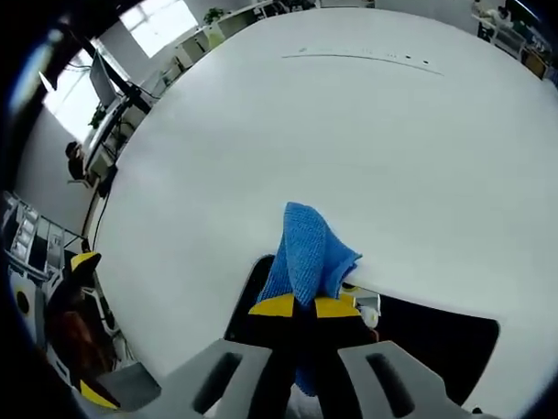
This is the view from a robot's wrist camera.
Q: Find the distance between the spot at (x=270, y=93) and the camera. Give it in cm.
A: approximately 24.8 centimetres
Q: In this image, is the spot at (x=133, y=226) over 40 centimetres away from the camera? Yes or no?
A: no
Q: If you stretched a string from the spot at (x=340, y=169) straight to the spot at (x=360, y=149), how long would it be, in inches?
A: approximately 1.2 inches
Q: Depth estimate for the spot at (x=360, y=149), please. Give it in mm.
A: approximately 164 millimetres
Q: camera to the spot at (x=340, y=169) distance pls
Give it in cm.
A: approximately 16.4 centimetres
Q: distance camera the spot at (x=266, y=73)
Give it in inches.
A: approximately 11.1 inches
